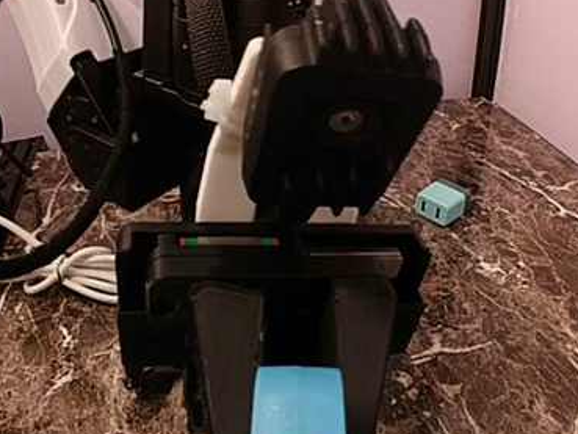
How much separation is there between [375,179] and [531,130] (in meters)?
0.703

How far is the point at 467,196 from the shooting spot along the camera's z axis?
577 mm

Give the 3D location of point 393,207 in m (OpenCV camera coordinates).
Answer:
(0.110, -0.010, 0.555)

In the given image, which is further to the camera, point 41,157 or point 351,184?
point 41,157

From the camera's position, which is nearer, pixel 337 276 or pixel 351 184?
pixel 351 184

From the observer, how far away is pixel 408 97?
0.343 feet

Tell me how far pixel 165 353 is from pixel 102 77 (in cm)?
14.2

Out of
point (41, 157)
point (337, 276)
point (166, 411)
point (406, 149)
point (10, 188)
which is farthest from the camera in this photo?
point (41, 157)

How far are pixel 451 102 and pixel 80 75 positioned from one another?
68.9 centimetres

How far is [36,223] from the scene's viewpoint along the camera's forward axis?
1.807 ft

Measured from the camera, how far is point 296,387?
0.316 ft

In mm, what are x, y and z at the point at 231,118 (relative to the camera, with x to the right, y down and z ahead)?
(-15, -25, 134)

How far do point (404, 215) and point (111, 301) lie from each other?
0.300 m

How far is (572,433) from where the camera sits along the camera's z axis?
1.035ft

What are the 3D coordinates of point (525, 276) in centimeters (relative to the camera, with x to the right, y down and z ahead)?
(21.7, 5.2, 45.8)

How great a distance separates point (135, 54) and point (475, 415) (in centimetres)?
31.1

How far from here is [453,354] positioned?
38.5 centimetres

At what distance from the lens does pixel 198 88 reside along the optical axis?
0.671 ft

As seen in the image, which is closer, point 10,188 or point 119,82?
point 119,82

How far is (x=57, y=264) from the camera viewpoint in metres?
0.439

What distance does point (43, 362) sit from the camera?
38.3 cm

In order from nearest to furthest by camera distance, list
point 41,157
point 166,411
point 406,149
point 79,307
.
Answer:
point 406,149 < point 166,411 < point 79,307 < point 41,157

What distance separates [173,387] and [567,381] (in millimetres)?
295
